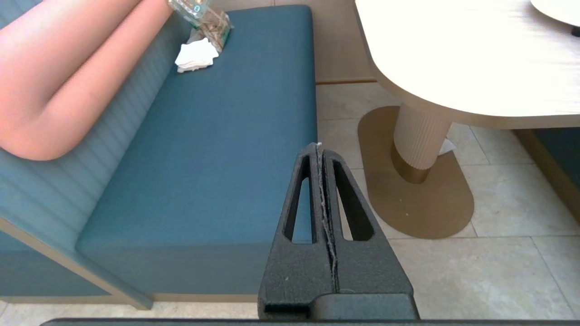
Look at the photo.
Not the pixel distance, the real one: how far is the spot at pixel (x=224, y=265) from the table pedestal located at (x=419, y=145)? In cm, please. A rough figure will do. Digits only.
78
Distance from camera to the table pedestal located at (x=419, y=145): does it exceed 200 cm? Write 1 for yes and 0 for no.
0
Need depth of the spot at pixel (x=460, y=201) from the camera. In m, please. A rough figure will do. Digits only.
1.12
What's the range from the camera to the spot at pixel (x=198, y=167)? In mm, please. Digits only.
717
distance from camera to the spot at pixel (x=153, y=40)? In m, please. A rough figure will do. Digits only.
0.95
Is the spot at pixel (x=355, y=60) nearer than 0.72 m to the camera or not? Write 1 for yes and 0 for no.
0
